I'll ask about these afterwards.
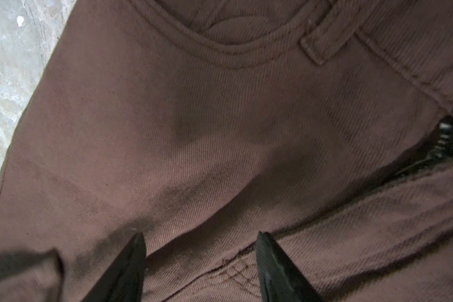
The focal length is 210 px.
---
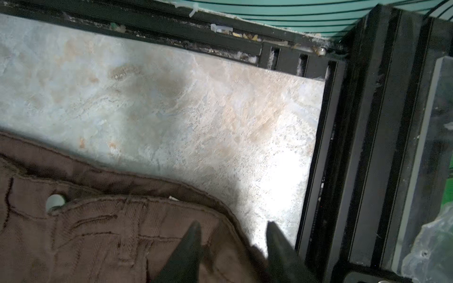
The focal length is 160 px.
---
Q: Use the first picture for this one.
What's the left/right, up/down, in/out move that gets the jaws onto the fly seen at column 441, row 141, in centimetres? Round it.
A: 10 cm to the right, 4 cm up and 1 cm forward
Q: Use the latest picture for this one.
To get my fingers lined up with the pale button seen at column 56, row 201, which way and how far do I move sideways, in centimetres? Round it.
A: 14 cm to the left
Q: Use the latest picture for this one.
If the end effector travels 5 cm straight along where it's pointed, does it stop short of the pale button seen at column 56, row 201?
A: Nope
